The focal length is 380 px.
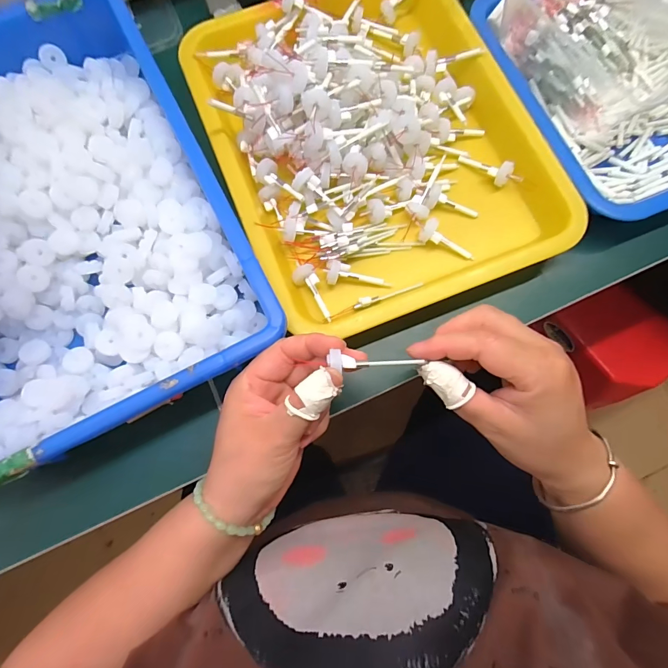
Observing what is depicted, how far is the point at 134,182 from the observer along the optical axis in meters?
0.310

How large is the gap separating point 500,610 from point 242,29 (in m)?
0.504

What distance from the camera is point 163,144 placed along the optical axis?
0.320 meters

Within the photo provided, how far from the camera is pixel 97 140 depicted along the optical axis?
0.316 meters

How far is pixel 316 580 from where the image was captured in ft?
0.845

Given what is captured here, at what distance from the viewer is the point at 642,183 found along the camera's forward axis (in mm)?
344

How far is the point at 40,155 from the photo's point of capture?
304mm

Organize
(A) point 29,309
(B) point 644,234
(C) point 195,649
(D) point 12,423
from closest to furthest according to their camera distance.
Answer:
(C) point 195,649 < (D) point 12,423 < (A) point 29,309 < (B) point 644,234

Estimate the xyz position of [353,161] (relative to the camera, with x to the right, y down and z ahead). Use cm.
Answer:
(1.6, -13.9, 31.4)

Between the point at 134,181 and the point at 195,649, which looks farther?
the point at 134,181

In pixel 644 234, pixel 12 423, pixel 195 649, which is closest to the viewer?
pixel 195 649

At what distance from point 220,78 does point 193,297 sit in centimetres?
22.1

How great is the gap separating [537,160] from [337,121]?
0.579 feet

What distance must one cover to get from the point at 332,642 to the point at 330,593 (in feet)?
0.119

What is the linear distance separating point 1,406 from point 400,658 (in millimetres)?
319

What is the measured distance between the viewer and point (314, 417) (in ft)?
0.743

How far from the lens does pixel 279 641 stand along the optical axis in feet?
0.712

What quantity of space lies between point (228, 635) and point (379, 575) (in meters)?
0.100

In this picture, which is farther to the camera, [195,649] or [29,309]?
[29,309]

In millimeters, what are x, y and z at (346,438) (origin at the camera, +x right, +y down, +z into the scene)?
(33, 273, 977)

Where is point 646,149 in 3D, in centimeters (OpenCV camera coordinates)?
(28.4, -16.6, 35.5)

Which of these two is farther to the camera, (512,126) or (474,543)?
(512,126)

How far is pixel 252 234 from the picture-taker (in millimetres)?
310
